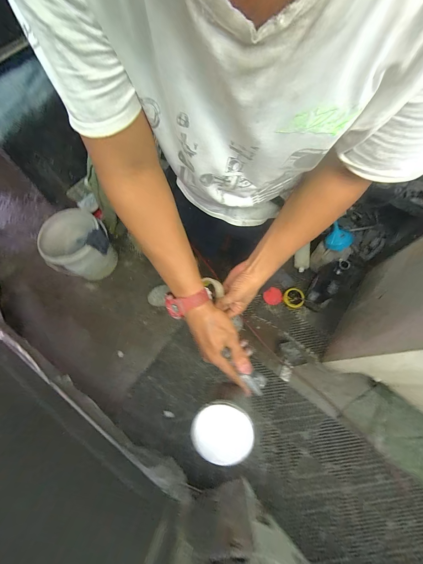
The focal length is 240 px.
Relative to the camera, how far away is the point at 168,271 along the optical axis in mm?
373

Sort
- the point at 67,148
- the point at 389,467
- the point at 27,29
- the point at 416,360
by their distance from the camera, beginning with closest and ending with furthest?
the point at 27,29
the point at 416,360
the point at 389,467
the point at 67,148

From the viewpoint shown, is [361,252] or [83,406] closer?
[83,406]

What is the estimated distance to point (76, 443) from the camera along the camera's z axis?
0.969 metres

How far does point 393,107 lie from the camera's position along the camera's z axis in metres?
0.212

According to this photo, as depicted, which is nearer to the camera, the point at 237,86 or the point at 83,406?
the point at 237,86

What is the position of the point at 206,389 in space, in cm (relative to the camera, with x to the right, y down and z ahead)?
(-2.3, 51.5, 115.0)

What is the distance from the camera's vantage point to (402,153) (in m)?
0.263

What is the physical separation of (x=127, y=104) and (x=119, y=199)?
10.6 centimetres

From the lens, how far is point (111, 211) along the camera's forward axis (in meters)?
1.381

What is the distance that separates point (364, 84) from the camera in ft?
0.668

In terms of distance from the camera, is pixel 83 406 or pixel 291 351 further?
pixel 291 351

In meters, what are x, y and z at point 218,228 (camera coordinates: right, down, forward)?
(0.024, -0.195, 0.880)

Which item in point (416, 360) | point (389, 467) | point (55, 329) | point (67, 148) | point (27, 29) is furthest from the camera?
point (55, 329)

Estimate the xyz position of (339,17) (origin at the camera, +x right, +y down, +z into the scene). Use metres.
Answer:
(0.090, -0.186, 0.168)

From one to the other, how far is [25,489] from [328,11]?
1295 mm

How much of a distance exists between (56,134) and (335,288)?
4.766ft

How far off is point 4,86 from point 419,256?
1623 millimetres

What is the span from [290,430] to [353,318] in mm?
597

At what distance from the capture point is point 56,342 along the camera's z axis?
1.292 metres

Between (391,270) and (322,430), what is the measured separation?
778 mm

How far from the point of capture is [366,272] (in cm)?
124.5

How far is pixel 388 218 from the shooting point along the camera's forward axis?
119.6cm
